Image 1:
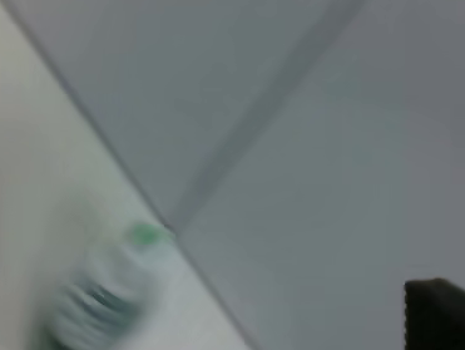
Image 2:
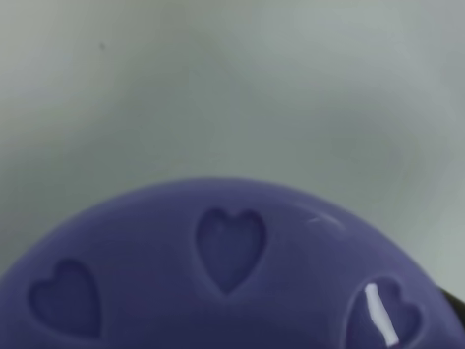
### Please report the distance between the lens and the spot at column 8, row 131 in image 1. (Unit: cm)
Close to 62.3 cm.

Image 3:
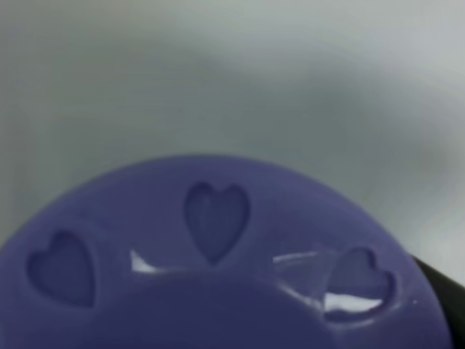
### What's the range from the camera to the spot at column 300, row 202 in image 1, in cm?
Maybe 57.6 cm.

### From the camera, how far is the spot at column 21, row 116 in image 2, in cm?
20.0 cm or so.

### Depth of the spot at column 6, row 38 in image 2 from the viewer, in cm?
Looks like 20.6 cm.

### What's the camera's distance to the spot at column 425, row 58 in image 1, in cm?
The depth is 45.6 cm.

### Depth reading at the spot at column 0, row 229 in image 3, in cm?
That's 16.5 cm.

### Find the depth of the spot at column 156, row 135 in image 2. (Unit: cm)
20.6 cm, roughly.

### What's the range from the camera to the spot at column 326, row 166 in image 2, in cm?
21.3 cm.

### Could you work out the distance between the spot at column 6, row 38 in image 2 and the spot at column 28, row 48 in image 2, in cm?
About 0.8 cm.

